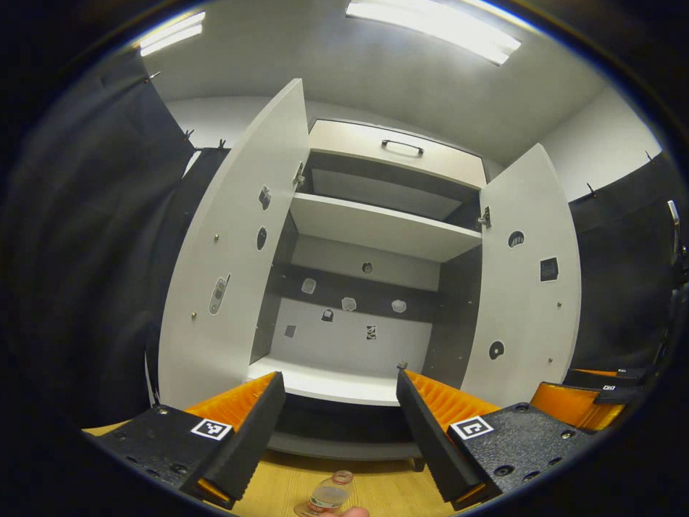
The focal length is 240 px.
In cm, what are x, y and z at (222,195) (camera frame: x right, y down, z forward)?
(-12.5, -7.4, 20.7)

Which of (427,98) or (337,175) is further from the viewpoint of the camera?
(427,98)

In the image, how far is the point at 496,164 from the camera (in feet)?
6.383

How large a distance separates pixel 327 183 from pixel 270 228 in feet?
1.175

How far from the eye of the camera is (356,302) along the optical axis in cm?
68.1

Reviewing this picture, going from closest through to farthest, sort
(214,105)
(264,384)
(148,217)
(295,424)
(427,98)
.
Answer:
(264,384) → (295,424) → (148,217) → (427,98) → (214,105)

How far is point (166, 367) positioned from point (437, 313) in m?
0.694

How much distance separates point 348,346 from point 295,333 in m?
0.164

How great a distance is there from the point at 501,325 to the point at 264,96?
2.788 m

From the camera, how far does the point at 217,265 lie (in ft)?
0.761

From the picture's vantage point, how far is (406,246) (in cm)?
64.3

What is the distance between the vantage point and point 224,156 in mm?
1026

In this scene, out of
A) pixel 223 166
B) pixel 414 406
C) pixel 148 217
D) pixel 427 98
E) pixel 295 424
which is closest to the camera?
pixel 414 406

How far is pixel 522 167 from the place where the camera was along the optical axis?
0.337 m

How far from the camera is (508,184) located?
1.274ft

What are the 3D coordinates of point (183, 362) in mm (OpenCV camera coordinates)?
(-166, 121, 173)

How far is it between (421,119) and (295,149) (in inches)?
81.53

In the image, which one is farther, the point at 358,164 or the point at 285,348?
the point at 285,348

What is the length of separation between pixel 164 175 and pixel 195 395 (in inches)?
40.45

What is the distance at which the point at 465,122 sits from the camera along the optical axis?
160.0 cm

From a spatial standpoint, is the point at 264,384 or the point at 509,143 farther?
the point at 509,143

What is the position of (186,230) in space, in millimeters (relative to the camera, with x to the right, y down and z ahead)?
(-688, -143, 836)

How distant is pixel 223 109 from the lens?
1.712 m
